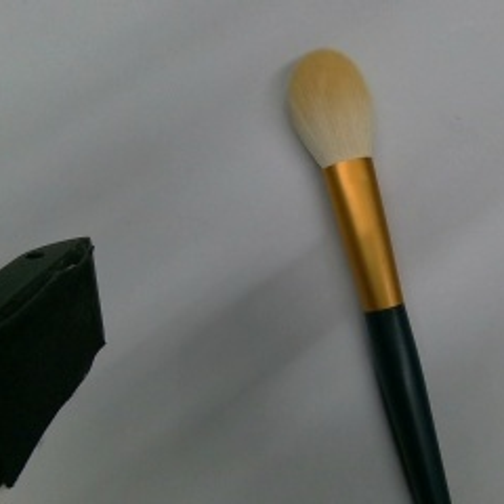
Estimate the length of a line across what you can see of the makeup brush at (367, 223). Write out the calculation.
True span ≈ 12.2 cm
Endpoints: (313, 54), (438, 444)
Apparent span = √((438 - 313)² + (444 - 54)²) = 410 px
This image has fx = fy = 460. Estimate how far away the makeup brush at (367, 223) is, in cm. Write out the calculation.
Distance from the camera = focal length × true span / apparent span = 460 × 12.2 / 410 = 13.7 cm
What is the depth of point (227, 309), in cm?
13.9
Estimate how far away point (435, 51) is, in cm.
15.4
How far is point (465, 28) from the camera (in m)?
0.156
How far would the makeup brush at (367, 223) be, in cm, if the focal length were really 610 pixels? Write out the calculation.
Distance from the camera = focal length × true span / apparent span = 610 × 12.2 / 410 = 18.2 cm
